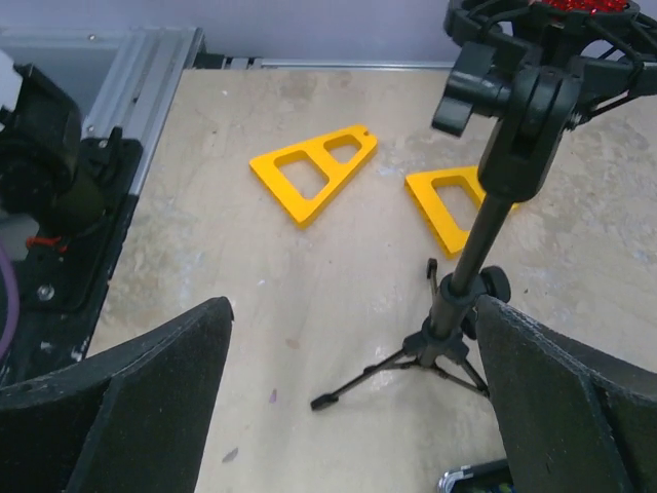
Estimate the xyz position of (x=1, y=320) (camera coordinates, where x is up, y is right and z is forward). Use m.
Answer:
(-0.066, -0.290, 0.409)

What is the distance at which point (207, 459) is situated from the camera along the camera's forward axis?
34.4cm

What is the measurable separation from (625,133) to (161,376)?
53.9cm

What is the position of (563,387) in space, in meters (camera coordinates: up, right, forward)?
(-0.028, 0.047, 0.086)

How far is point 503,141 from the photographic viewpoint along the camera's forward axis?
4.83 inches

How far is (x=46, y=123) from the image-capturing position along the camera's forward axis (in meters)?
0.337

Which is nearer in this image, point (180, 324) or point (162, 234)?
point (180, 324)

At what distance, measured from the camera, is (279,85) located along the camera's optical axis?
0.541m

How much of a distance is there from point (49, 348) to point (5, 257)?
88mm

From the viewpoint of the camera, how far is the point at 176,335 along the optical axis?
0.113 m

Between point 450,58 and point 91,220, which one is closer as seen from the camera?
point 91,220

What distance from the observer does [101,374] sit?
0.088 meters

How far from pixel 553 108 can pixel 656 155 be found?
0.450 meters

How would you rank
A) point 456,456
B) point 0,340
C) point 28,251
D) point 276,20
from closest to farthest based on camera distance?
1. point 456,456
2. point 0,340
3. point 28,251
4. point 276,20

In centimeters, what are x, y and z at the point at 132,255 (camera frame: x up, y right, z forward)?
(-0.9, -18.8, 44.1)

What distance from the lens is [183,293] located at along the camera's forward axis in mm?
416

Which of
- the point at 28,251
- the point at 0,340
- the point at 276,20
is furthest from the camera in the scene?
the point at 276,20

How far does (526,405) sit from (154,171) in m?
0.468

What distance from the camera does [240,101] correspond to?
1.747ft

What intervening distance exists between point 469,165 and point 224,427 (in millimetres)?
342

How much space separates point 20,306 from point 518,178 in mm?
442

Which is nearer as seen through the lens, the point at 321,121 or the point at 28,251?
the point at 28,251

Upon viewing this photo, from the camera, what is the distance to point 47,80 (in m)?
0.349
